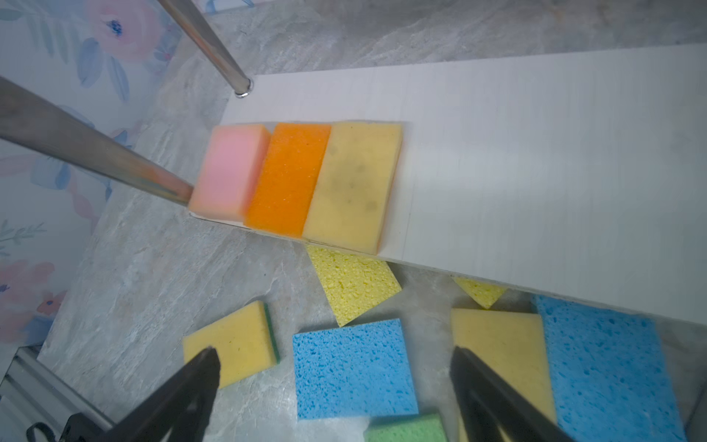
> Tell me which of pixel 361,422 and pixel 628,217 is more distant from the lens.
pixel 361,422
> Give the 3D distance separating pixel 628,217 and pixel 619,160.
1.7 inches
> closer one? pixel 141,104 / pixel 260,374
pixel 260,374
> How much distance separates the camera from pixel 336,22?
16.9 inches
